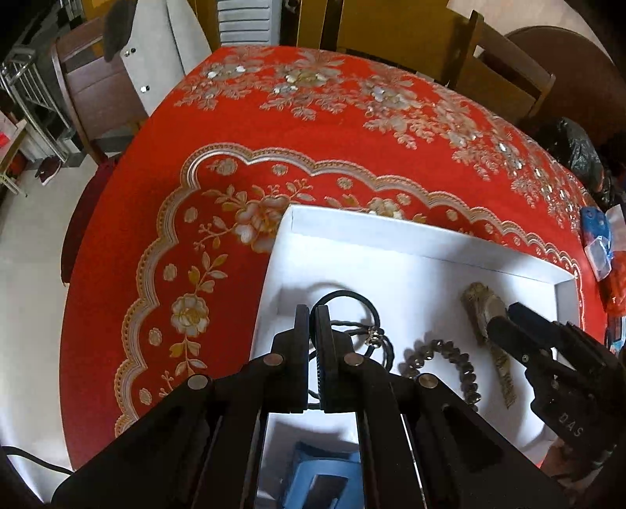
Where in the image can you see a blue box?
[321, 482]

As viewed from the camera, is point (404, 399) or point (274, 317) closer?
point (404, 399)

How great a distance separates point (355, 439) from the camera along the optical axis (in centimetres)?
11.9

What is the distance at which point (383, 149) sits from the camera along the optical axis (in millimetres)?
199

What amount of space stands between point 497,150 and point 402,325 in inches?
11.71

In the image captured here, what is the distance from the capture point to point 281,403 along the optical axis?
66 mm

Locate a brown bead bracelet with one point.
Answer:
[446, 364]

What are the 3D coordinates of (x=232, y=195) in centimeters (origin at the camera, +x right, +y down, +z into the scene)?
(-5.7, -4.5, 16.7)

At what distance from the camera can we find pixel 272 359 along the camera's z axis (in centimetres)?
7.9

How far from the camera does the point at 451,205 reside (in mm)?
189

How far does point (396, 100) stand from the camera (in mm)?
234

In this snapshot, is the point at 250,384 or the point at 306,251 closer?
the point at 250,384

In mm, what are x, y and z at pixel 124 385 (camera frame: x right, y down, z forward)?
(-130, 90, 113)

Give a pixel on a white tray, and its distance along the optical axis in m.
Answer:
[411, 235], 0.145 m

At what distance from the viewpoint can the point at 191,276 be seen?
5.71 inches

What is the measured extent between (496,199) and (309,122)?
0.217 m

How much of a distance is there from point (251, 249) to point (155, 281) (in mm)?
72

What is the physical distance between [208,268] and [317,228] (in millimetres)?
75

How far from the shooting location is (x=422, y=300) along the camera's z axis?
15.4cm

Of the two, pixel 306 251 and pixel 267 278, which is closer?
pixel 267 278

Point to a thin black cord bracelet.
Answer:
(354,300)
